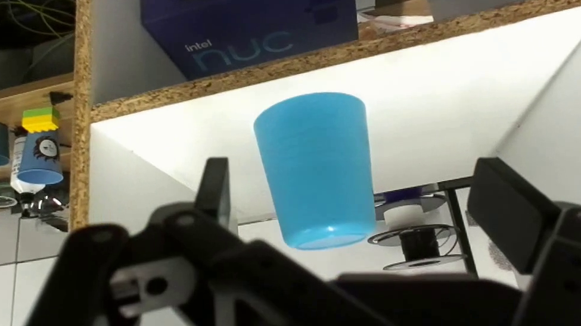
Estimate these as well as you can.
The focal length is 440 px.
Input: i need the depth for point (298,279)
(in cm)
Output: Point (298,279) sits about 8.5 cm away.
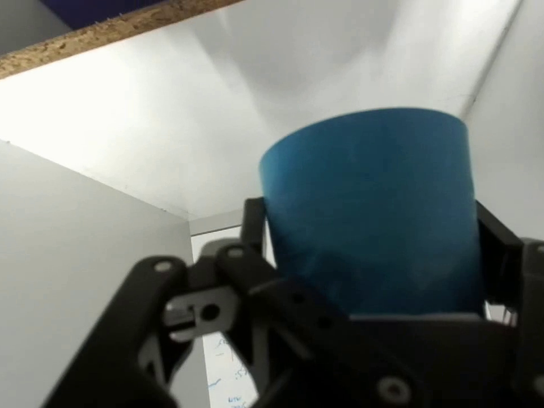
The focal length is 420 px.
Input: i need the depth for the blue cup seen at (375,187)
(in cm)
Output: The blue cup seen at (375,187) sits about 12.0 cm away.
